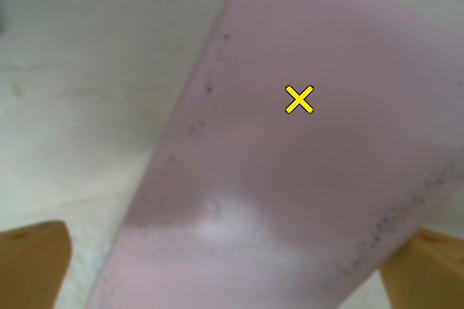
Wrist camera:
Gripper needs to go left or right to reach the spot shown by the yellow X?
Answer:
right
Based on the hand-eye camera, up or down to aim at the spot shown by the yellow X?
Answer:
up
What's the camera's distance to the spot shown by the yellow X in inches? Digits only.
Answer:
2.9
